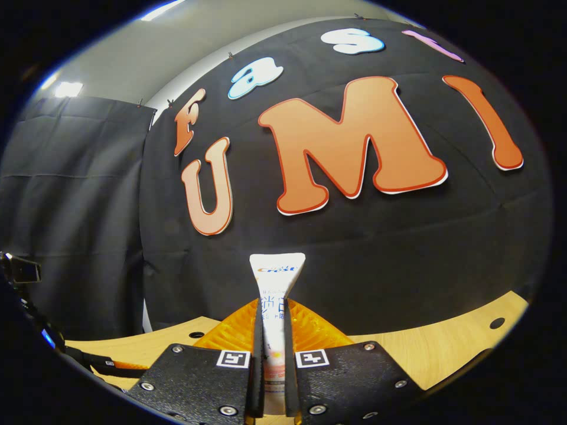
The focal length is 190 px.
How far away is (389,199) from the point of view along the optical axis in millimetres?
303

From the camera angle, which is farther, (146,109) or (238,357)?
(146,109)

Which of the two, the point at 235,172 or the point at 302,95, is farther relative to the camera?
the point at 235,172

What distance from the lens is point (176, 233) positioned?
0.636 metres

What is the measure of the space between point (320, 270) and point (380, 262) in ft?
0.413

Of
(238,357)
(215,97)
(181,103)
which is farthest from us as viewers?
(181,103)

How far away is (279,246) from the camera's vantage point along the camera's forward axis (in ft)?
1.382

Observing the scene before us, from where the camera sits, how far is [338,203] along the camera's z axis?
35.3cm

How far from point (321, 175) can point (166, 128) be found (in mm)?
830

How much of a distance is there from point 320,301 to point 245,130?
52.2 cm

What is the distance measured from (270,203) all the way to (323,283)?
0.765ft

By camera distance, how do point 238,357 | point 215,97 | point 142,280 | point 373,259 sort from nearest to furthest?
point 238,357 → point 373,259 → point 215,97 → point 142,280

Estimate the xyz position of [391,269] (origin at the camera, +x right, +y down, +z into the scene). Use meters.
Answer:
(0.210, 0.121, 0.305)

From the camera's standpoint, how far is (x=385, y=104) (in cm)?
28.0

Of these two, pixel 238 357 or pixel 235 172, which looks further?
pixel 235 172

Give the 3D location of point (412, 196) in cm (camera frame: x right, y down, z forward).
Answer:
(23.2, -3.4, 28.1)

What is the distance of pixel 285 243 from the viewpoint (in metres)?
0.413

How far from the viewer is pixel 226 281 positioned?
507mm

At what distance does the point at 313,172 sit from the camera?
1.221 ft

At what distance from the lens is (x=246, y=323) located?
0.098m

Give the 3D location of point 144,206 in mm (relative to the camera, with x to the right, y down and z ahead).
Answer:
(-607, -33, 670)

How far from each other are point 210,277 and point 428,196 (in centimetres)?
63.0

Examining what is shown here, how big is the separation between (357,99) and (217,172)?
431 mm
